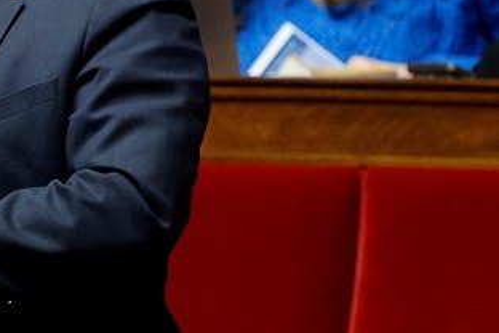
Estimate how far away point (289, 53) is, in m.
8.85
